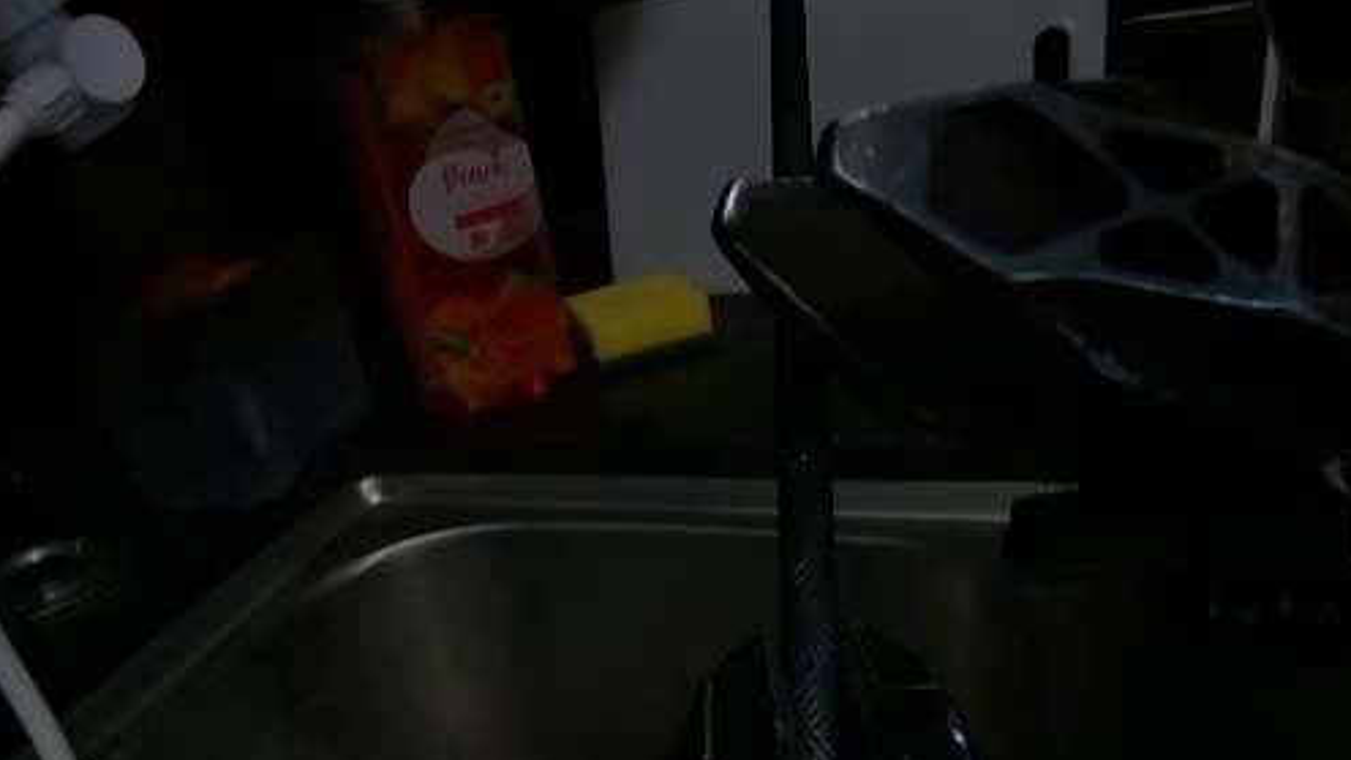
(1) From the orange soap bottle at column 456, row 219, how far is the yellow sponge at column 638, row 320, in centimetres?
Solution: about 12.2 centimetres
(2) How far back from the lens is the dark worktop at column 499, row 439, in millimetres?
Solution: about 578 millimetres
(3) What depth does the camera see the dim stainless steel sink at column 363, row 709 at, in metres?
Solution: about 0.547 metres
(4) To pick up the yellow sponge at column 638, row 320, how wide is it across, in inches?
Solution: about 3.0 inches
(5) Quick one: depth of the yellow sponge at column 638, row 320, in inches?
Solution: about 24.9 inches
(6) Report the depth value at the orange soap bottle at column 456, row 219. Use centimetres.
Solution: about 55.9 centimetres
